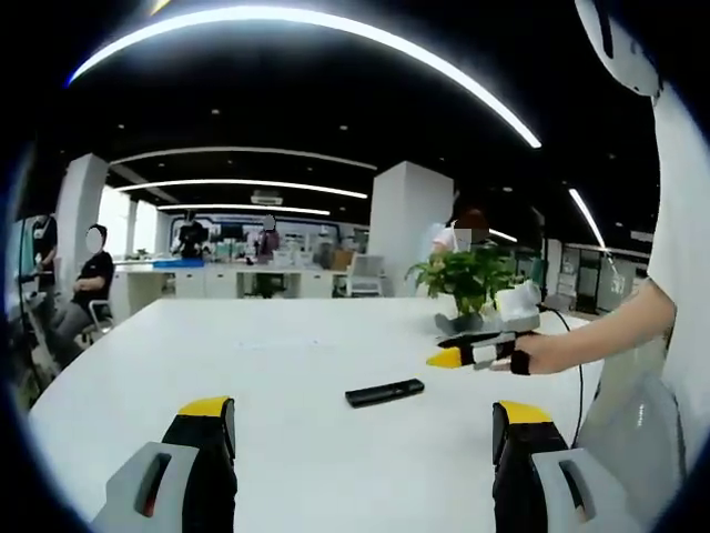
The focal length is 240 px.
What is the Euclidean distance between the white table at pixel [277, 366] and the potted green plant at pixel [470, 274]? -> The distance is about 62 centimeters.
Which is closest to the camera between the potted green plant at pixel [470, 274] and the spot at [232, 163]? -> The nearer one is the potted green plant at pixel [470, 274].
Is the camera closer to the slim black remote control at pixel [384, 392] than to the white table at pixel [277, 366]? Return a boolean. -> True
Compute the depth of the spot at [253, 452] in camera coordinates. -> The spot at [253, 452] sits about 22 centimeters away.
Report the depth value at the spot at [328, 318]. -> 86 centimeters or so.
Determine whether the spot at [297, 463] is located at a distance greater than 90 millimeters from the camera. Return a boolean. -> True
